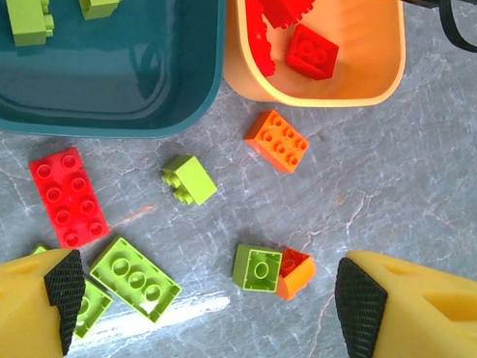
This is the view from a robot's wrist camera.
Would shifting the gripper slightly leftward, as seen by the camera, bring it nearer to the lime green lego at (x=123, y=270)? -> yes
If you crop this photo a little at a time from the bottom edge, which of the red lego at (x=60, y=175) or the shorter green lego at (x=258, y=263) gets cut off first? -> the shorter green lego
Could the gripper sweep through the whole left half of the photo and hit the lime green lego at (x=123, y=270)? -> yes
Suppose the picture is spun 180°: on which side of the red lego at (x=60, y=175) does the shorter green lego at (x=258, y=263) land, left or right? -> left
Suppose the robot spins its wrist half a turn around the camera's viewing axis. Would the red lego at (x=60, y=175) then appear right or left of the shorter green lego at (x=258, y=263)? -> right
